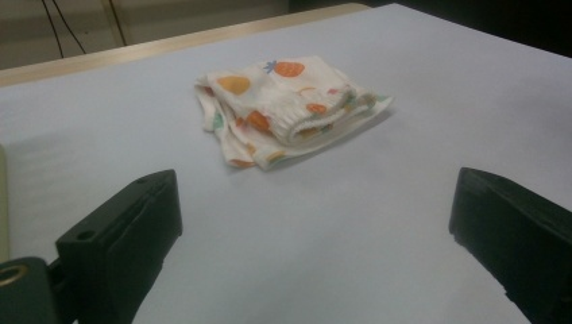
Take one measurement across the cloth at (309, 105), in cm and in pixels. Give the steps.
Real size ≈ 15.3 cm
Opposite edges: (204, 127), (373, 93)
Apparent size = sqrt((373 - 204)^2 + (127 - 93)^2) = 172 px
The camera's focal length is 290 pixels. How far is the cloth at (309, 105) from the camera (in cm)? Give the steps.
Depth = focal length * real size / apparent size = 290 * 15.3 / 172 = 25.8 cm
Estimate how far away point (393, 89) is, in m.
0.326
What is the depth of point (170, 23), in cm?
137.0
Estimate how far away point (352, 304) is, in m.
0.156
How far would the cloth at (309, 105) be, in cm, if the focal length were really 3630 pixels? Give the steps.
Depth = focal length * real size / apparent size = 3630 * 15.3 / 172 = 322.9 cm
